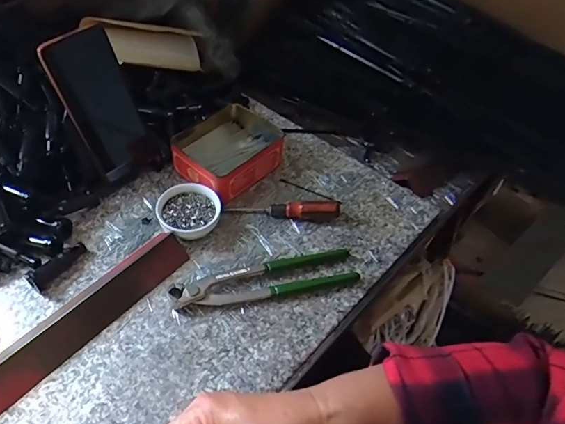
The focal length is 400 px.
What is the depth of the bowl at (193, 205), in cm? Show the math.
Edges: (154, 210), (221, 210)
Actual size ≈ 7.8 cm
Size in the image = 221 - 154 = 67 px
Distance from the camera = focal length · actual size / size in the image = 400 · 7.8 / 67 = 46.6 cm
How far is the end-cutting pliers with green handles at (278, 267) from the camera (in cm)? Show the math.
Edges: (174, 299), (350, 255)
Actual size ≈ 19.0 cm
Size in the image = √((350 - 174)² + (299 - 255)²) = 181 px
Distance from the camera = focal length · actual size / size in the image = 400 · 19.0 / 181 = 42.0 cm
